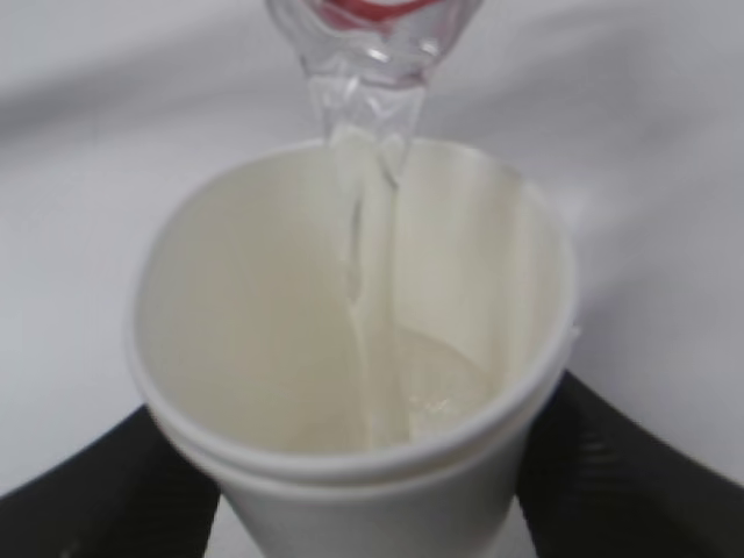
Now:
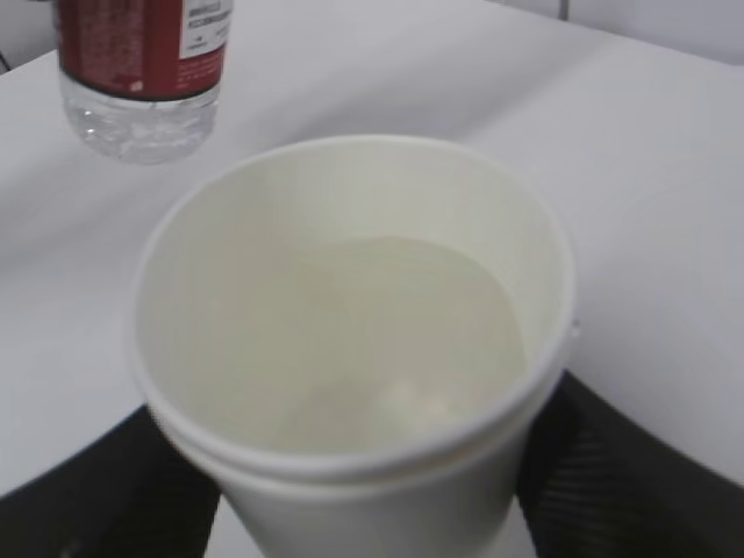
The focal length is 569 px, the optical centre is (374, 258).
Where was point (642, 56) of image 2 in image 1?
out of view
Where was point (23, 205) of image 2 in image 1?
[199, 56]
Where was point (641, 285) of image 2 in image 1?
out of view
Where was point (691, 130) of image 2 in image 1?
out of view
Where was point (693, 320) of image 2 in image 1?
out of view
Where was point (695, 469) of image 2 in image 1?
on the gripper
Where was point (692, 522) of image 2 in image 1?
on the gripper
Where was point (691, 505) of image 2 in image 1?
on the gripper
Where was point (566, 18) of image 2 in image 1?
out of view
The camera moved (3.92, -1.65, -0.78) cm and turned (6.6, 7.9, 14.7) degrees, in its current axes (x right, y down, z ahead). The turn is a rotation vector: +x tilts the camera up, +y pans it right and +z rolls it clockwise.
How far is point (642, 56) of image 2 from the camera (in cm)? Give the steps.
Same point in image 1: out of view, so can't triangulate
Estimated depth ~ 34.0 cm
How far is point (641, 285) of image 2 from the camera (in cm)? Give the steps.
Same point in image 1: out of view, so can't triangulate
Estimated depth ~ 23.0 cm
